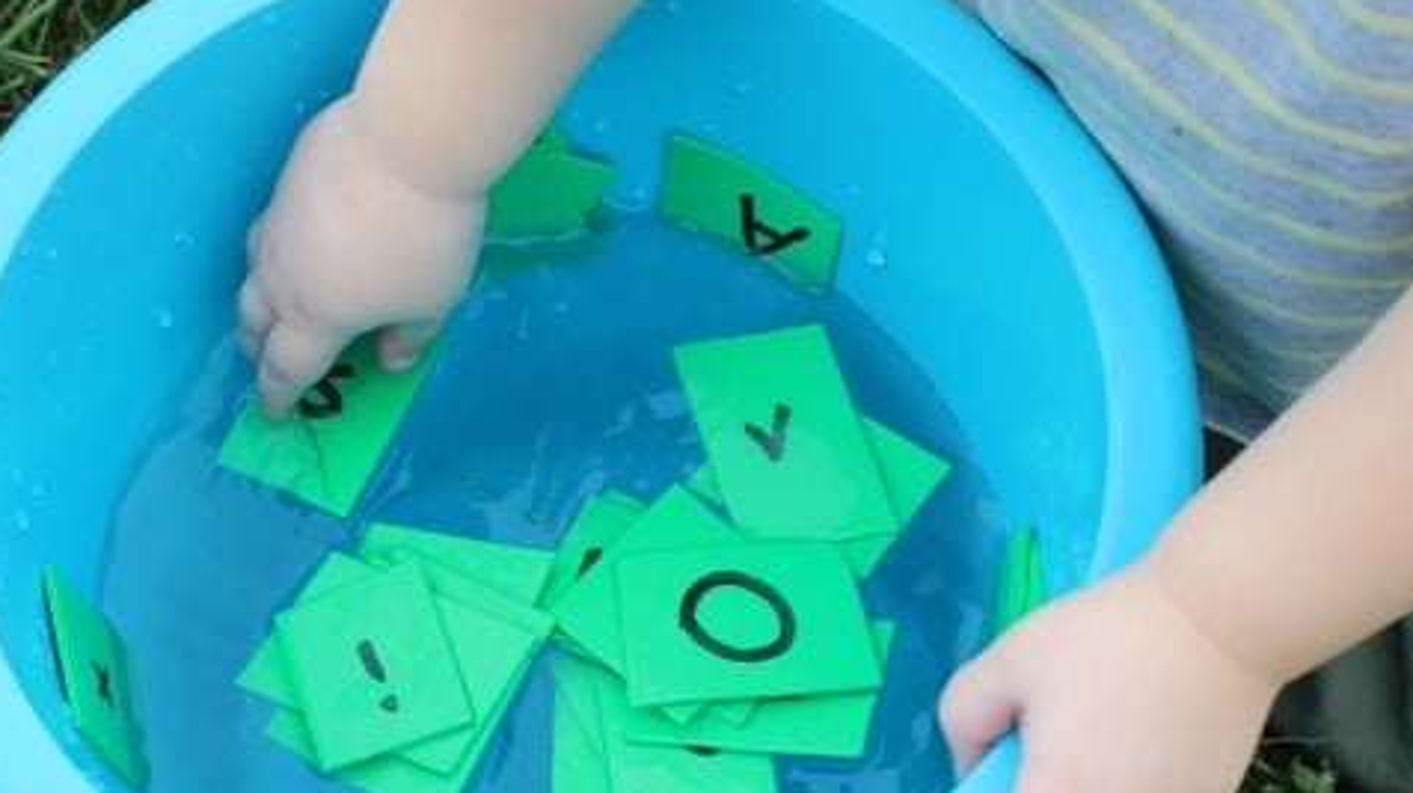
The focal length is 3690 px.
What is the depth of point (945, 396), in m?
0.966
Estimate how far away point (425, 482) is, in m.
1.000
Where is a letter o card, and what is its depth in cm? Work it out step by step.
Location: (743, 622)
Opposite edges: (621, 622), (868, 625)
Size in pixels = √((868 − 621)² + (625 − 622)²) = 247 px
Physical size ≈ 6.4 cm
Distance from the camera = focal length × physical size ÷ size in pixels = 3690 × 6.4 ÷ 247 = 95.6 cm
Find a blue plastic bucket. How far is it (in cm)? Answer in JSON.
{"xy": [105, 366], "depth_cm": 91.4}
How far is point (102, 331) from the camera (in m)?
0.907
